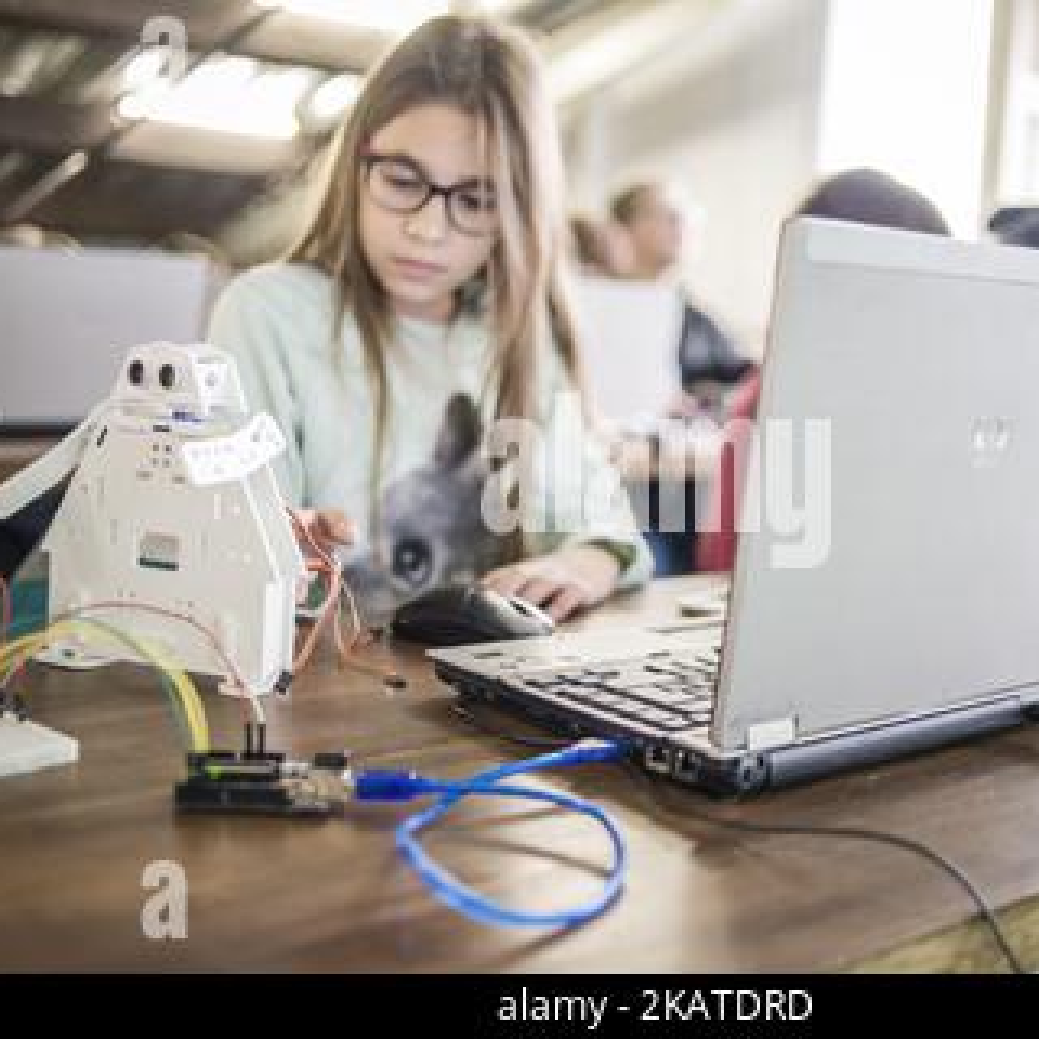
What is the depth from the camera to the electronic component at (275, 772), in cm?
63.2
